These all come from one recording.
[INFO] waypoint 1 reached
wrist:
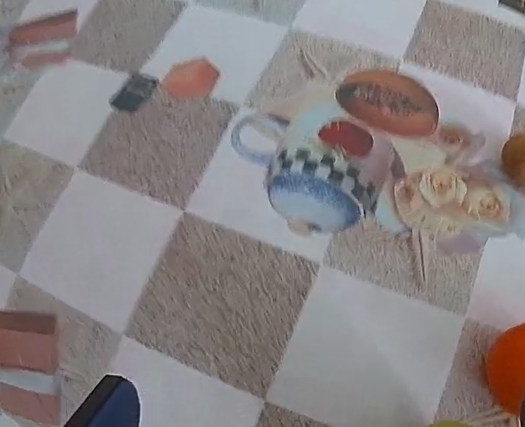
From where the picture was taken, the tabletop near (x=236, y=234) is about 20.2 centimeters away.
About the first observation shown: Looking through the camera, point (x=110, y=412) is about 9.2 centimeters away.
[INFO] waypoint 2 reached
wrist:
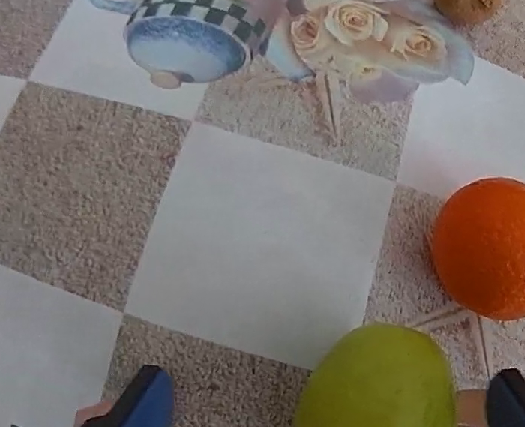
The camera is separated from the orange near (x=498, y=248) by 10.3 centimeters.
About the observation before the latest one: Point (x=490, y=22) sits 24.1 centimeters from the camera.
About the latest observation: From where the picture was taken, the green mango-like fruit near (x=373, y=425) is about 8.7 centimeters away.
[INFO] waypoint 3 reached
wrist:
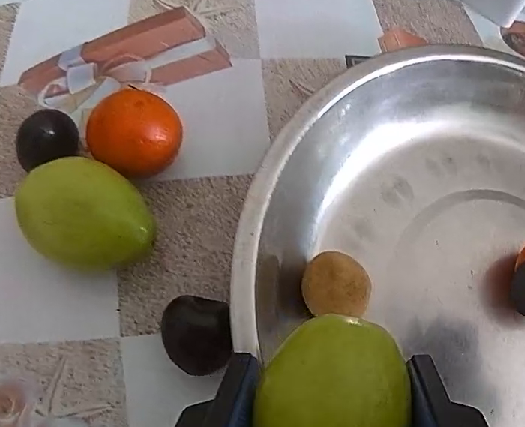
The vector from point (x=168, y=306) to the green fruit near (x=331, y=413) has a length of 7.8 centimeters.
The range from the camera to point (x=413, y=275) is 17.9 centimeters.
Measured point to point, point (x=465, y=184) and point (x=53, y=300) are 18.3 centimeters apart.
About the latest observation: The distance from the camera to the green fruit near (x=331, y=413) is 8.9 centimeters.
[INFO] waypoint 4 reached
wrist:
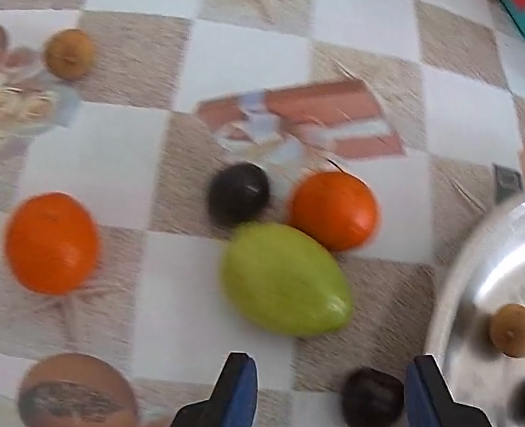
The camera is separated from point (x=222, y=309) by 18.7 centimeters.
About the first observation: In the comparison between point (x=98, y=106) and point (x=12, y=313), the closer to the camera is point (x=12, y=313).
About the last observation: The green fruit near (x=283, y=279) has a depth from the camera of 16.1 centimeters.
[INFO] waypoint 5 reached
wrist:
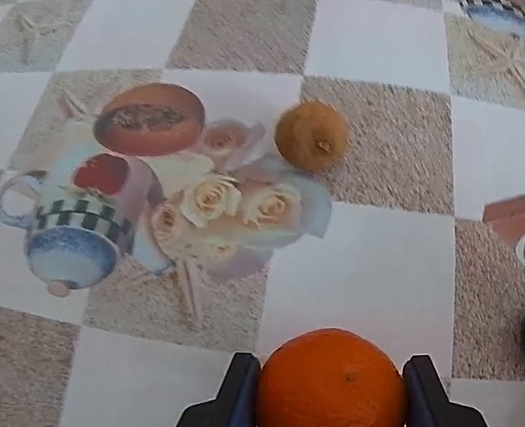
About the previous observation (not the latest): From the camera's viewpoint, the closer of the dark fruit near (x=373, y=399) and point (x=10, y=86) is the dark fruit near (x=373, y=399).
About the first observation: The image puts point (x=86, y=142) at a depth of 23.0 centimeters.
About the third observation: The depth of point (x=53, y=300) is 16.3 centimeters.
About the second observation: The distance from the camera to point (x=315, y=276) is 13.0 centimeters.
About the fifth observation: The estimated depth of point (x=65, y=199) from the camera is 18.3 centimeters.
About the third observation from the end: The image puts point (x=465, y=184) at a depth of 19.7 centimeters.
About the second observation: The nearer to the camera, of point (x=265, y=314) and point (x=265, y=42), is point (x=265, y=314).
